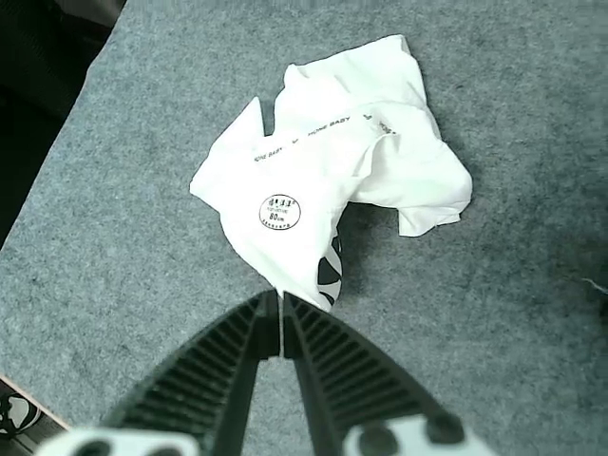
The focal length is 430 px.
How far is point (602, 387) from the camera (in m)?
0.261
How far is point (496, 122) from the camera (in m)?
0.304
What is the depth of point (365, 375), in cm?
9.4
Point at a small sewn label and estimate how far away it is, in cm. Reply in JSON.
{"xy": [279, 211], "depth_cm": 25.7}
